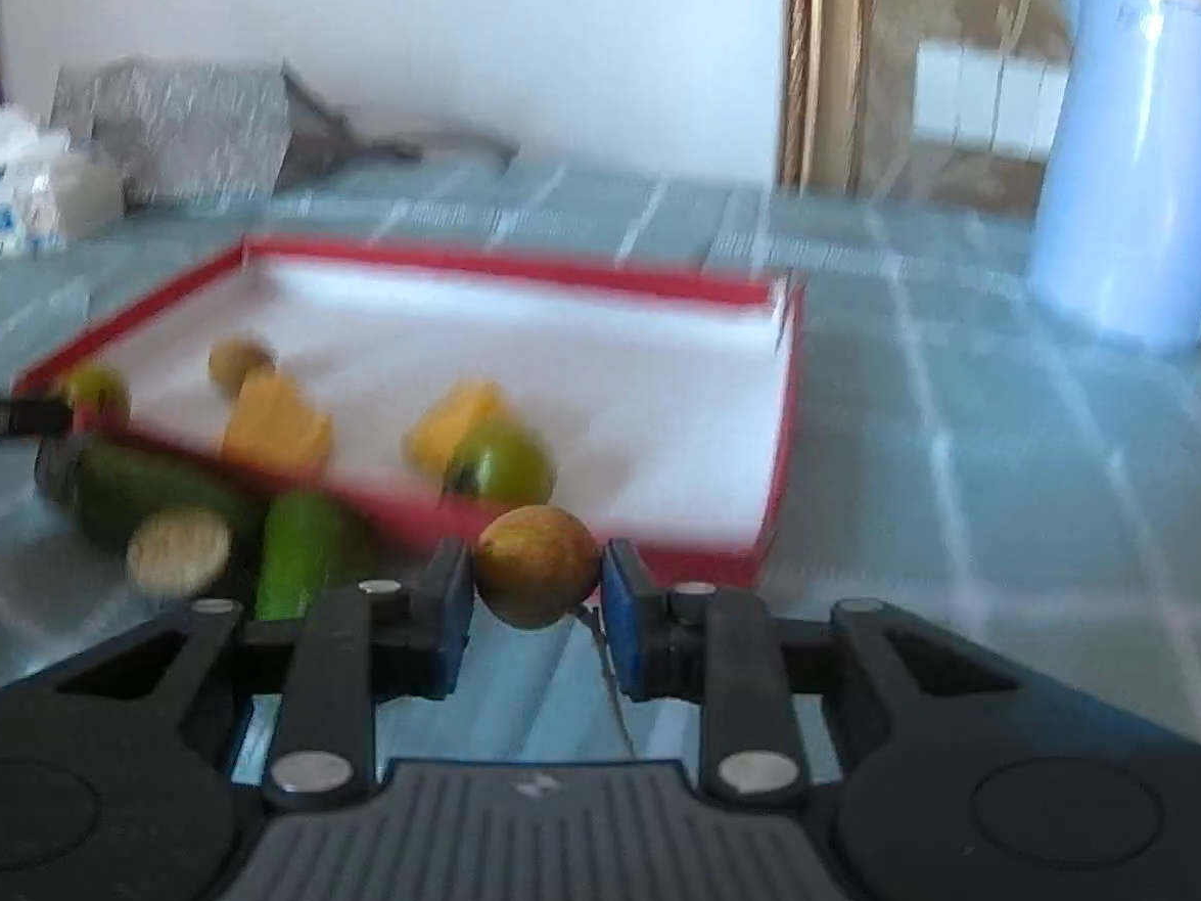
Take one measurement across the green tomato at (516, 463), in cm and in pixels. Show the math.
Real span: about 3.4 cm
Endpoints: (452, 452), (555, 470)
Span in pixels = sqrt((555 - 452)^2 + (470 - 452)^2) = 105 px
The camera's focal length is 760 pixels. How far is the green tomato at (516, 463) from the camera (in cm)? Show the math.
Depth = focal length * real span / span in pixels = 760 * 3.4 / 105 = 24.6 cm
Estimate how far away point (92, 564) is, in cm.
23.3
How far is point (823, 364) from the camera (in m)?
0.357
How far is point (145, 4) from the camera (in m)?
0.895
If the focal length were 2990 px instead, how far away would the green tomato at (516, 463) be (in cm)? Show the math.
Depth = focal length * real span / span in pixels = 2990 * 3.4 / 105 = 96.8 cm
